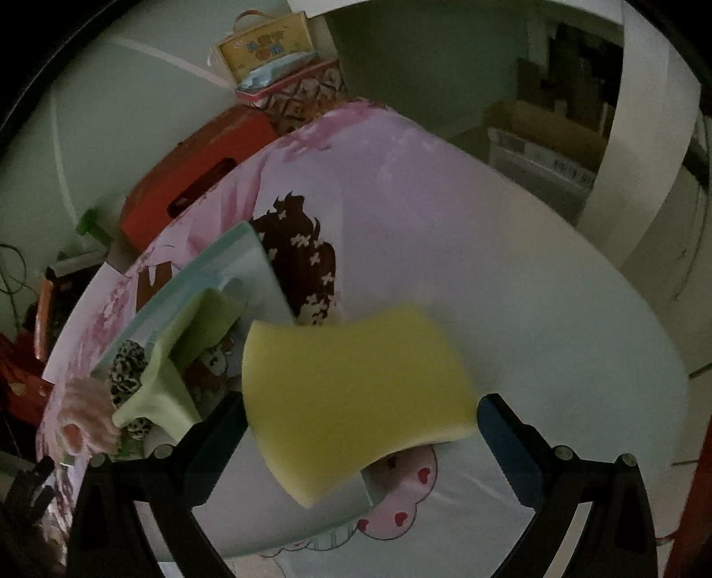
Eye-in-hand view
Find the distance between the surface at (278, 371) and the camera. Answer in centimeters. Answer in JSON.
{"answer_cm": 11.8}

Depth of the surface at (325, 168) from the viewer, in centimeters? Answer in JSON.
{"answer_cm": 25.9}

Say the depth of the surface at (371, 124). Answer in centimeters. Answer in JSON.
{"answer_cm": 28.1}

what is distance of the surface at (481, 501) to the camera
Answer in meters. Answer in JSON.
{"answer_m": 0.110}

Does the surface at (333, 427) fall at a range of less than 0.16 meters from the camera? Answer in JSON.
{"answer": true}

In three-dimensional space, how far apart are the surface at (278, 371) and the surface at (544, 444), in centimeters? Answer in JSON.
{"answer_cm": 11.0}

